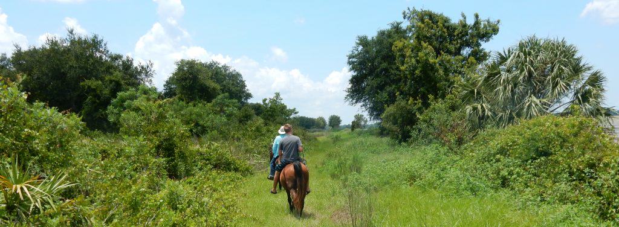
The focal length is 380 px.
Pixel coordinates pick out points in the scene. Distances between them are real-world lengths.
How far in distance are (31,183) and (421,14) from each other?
846 inches

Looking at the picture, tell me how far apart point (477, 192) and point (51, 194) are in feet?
25.3

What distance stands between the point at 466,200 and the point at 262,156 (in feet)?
38.5

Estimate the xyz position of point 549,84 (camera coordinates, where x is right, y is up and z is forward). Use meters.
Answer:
(8.20, 1.00, 12.88)

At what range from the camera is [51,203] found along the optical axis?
5223 mm

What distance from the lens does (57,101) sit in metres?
26.4

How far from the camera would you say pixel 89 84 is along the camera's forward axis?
24578 millimetres

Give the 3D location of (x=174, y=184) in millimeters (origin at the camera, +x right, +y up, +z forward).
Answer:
(-2551, -1341, 7105)

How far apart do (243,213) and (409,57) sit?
1687 centimetres

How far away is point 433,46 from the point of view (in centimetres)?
2214

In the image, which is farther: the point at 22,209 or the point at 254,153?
the point at 254,153

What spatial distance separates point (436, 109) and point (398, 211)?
12437 millimetres

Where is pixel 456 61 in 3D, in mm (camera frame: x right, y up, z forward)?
(8042, 2824, 20562)

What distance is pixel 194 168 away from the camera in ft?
38.1

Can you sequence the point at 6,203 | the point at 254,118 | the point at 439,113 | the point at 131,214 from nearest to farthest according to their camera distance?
the point at 6,203, the point at 131,214, the point at 439,113, the point at 254,118

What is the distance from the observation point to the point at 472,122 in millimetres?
14664

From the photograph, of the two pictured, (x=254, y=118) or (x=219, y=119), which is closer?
(x=219, y=119)

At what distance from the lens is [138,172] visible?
350 inches

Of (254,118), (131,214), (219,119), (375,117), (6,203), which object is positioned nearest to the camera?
(6,203)

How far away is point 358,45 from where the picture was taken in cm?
3419

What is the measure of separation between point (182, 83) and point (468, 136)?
21901mm

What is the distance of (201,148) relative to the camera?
13.5m

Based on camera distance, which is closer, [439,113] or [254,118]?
[439,113]
